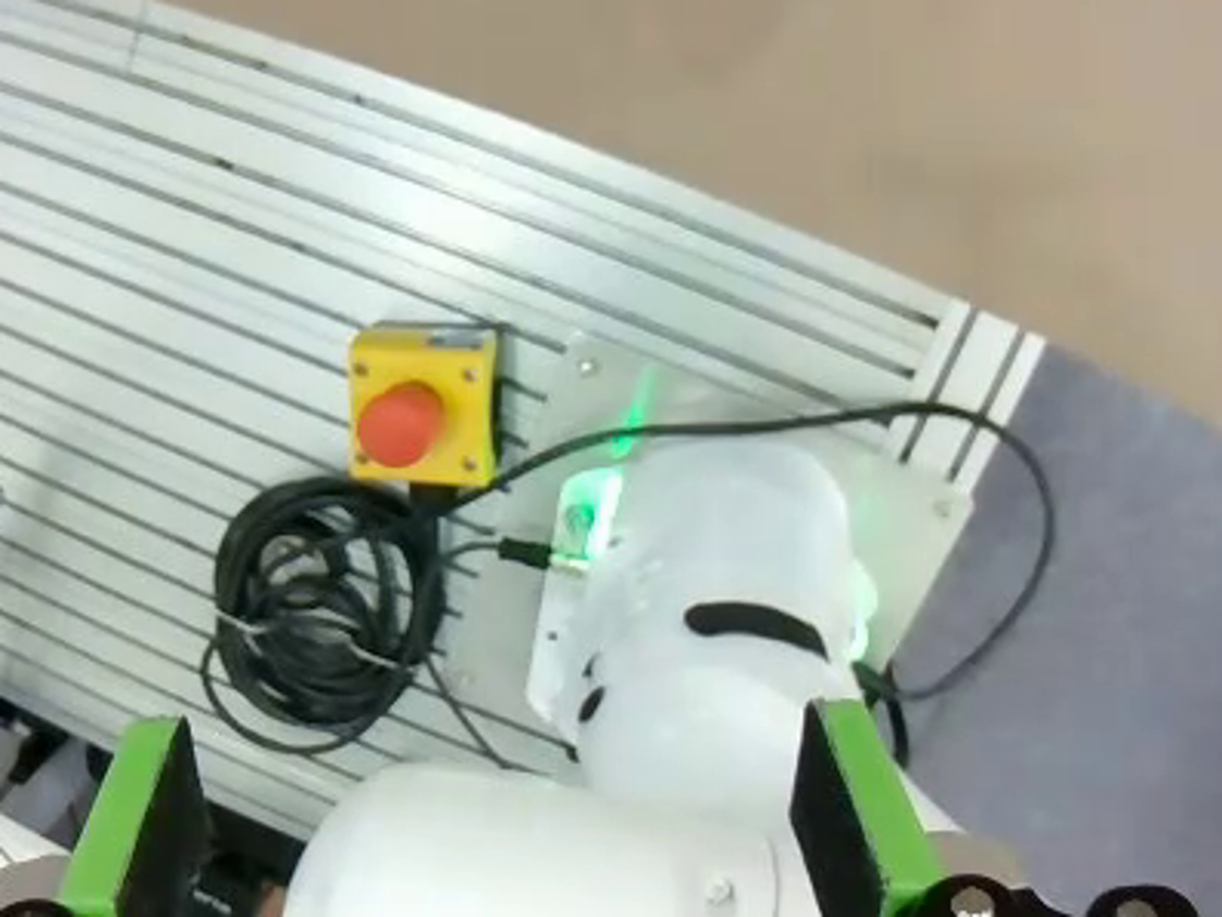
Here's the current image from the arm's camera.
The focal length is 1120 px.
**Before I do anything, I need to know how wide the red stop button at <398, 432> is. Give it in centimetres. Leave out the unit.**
4.7

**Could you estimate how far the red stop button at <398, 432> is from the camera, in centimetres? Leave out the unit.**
53.3

